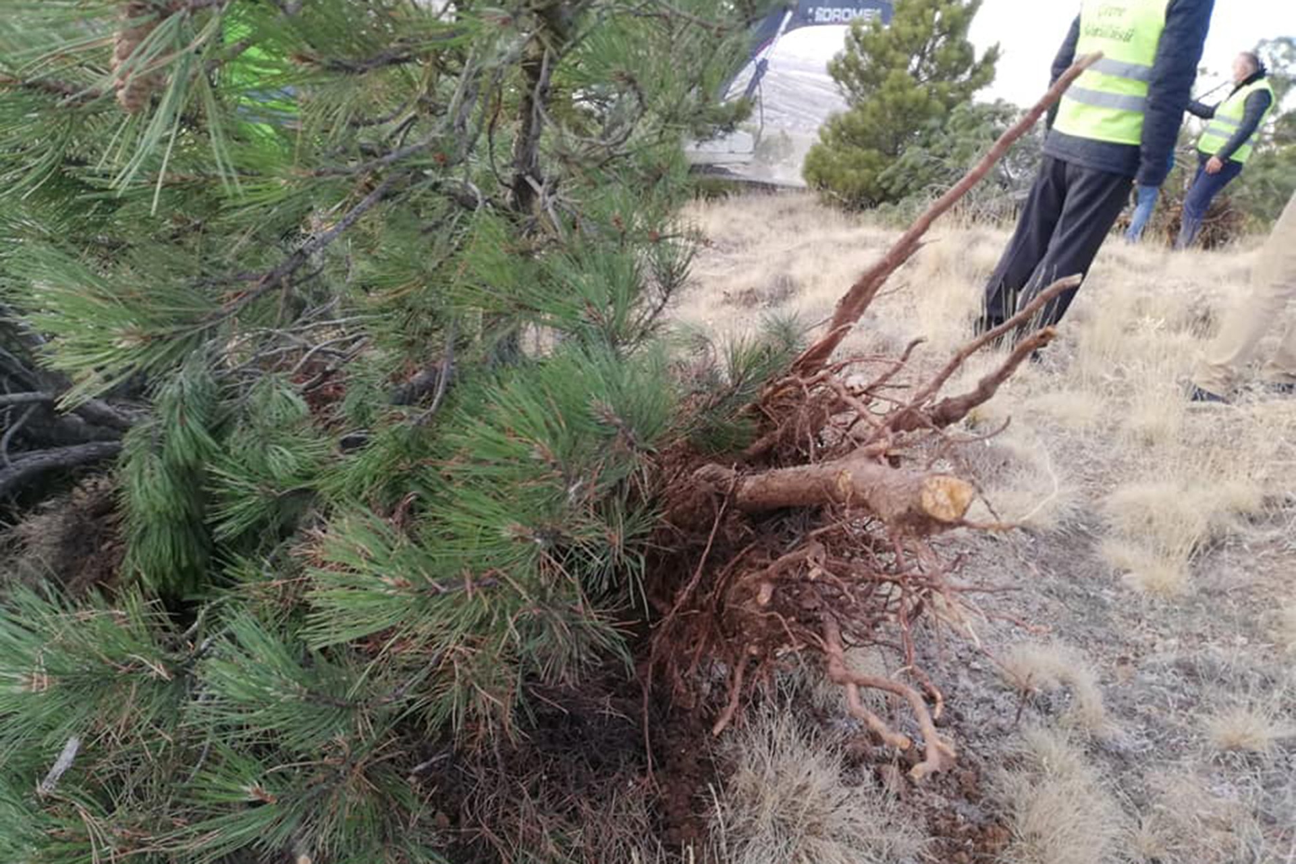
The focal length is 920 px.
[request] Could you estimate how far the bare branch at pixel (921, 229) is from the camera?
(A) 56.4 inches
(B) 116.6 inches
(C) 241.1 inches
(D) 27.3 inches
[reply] A
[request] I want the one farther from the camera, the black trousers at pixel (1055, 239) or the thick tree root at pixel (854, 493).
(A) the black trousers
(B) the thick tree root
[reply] A
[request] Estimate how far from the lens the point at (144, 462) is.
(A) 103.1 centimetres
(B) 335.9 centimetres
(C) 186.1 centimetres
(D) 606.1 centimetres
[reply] C
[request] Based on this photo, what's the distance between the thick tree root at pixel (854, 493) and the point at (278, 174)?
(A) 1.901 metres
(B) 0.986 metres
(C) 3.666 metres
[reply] B
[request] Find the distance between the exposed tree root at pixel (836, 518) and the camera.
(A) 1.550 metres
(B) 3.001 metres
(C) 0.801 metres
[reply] A
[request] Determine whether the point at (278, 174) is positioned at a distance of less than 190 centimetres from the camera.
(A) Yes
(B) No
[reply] A
